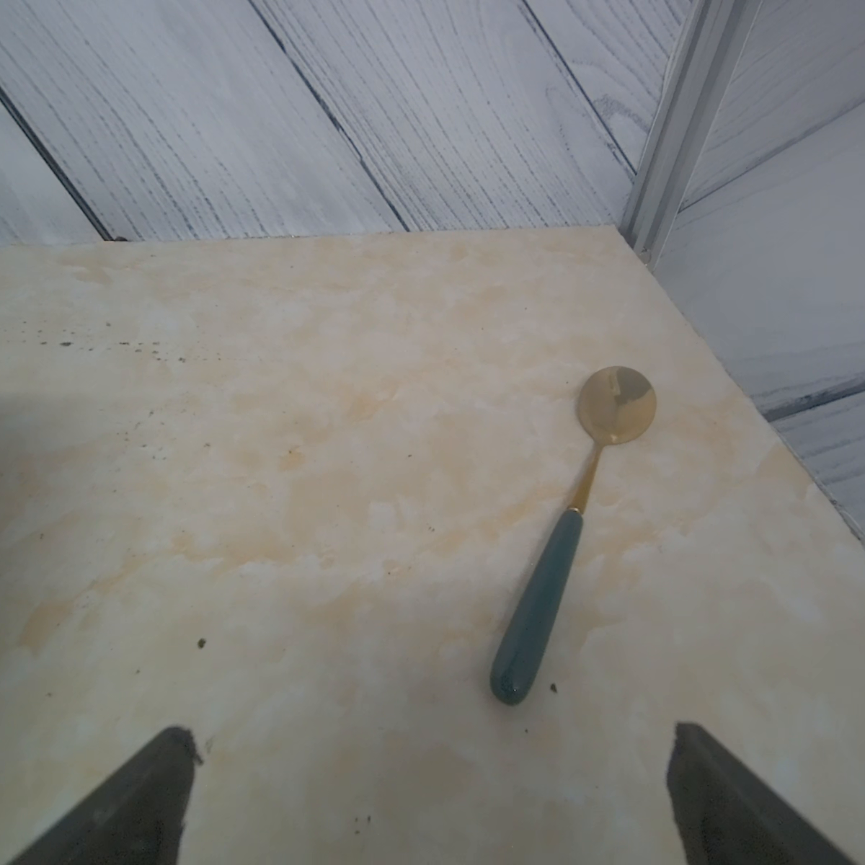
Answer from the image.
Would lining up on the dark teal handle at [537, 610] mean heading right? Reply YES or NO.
YES
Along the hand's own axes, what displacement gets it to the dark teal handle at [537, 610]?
right: 3.8cm / down: 4.5cm / forward: 8.1cm
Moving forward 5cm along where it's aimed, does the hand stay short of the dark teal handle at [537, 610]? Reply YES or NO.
YES
